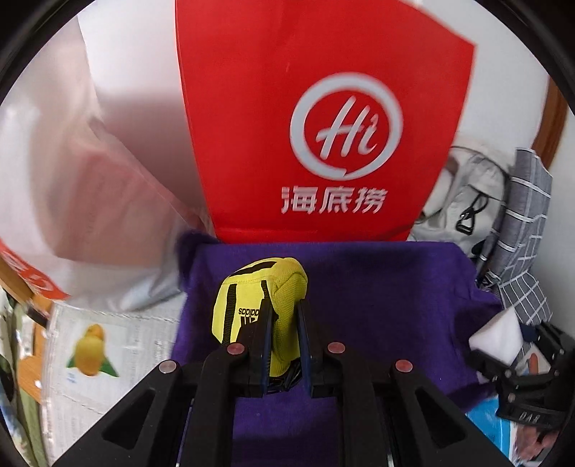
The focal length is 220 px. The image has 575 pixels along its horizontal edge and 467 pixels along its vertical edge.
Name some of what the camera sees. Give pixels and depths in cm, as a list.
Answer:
- purple towel (377, 305): 22.1 cm
- yellow pouch (286, 320): 10.6 cm

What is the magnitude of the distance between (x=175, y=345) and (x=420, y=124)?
0.269 metres

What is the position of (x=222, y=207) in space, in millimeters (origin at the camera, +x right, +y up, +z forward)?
(-56, 38, 192)

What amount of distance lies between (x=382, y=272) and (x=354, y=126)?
0.553ft

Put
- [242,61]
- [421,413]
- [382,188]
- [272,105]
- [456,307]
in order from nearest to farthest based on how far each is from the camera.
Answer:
[421,413], [242,61], [272,105], [382,188], [456,307]

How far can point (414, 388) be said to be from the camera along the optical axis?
4.9cm

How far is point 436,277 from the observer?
0.768 ft

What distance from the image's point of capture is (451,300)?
216 millimetres

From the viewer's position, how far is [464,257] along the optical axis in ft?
0.736

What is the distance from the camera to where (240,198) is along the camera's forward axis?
184 mm

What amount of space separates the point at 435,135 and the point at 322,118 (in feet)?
0.341

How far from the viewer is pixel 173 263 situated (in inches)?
7.95

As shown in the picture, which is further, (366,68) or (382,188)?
(382,188)

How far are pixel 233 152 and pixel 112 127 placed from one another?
211 millimetres

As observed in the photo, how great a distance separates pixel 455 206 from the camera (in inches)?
8.78

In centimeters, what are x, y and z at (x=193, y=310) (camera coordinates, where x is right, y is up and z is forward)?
(-7.9, -5.4, 17.7)

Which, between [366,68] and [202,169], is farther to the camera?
[202,169]

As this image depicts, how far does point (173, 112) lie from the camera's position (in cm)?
20.0
